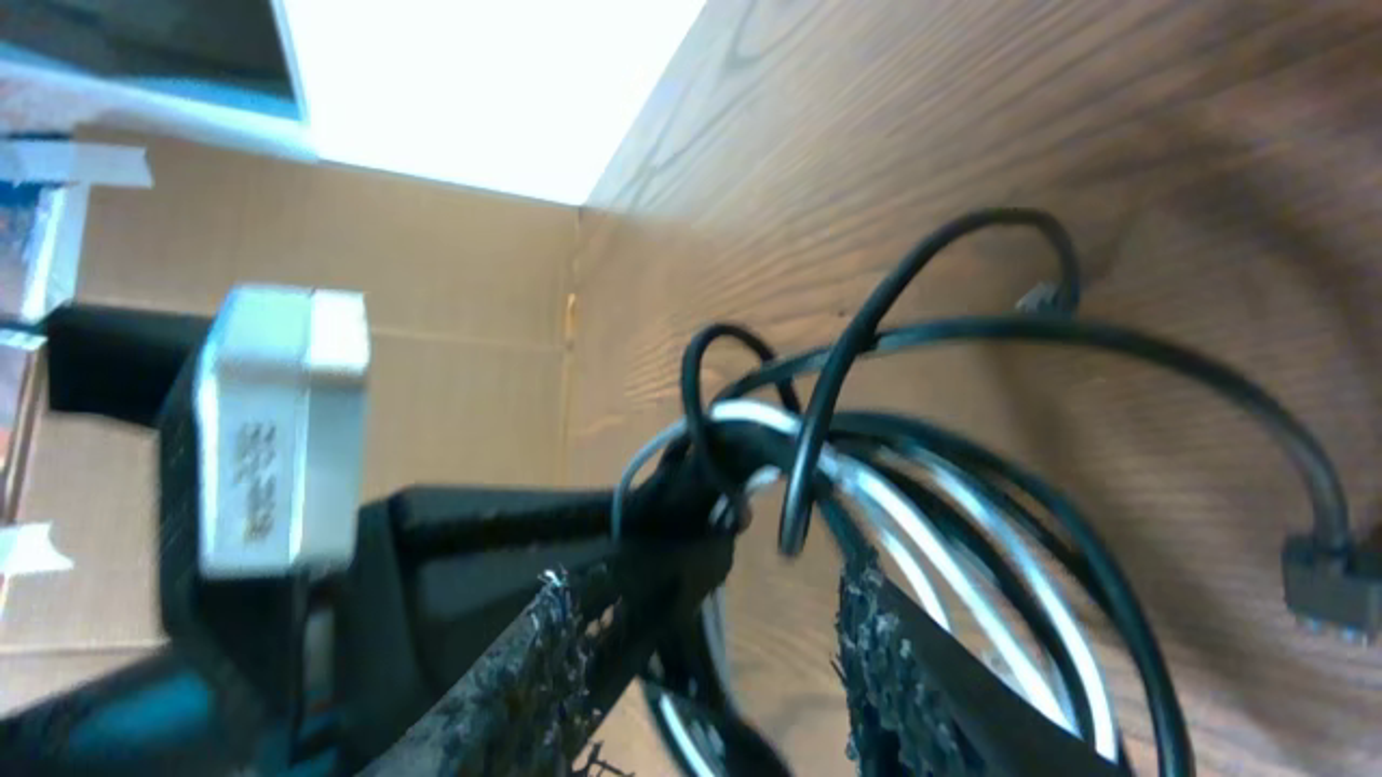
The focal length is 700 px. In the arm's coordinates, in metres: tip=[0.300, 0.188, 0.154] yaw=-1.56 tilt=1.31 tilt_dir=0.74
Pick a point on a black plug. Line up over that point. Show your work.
Black plug: pixel (1331, 579)
Going straight down, the gripper lands: right of the picture
Error right in the picture ≈ -0.007 m
Error up in the picture ≈ 0.017 m
Picture right, in the arm's axes = (cos(yaw), sin(yaw)) = (cos(-1.56), sin(-1.56)) = (0.011, -1.000)
Picture up, in the arm's axes = (-sin(yaw), cos(yaw)) = (1.000, 0.011)
Move = error right × picture right + error up × picture up = -0.007 × (0.011, -1.000) + 0.017 × (1.000, 0.011) = (0.017, 0.007) m
Target = tip + move = (0.300, 0.188) + (0.017, 0.007) = (0.317, 0.195) m
Distance to move = √(0.017² + 0.007²) = 0.018 m
Lined up before moving (within 0.02 m)? 0.018 < 0.02, so yes
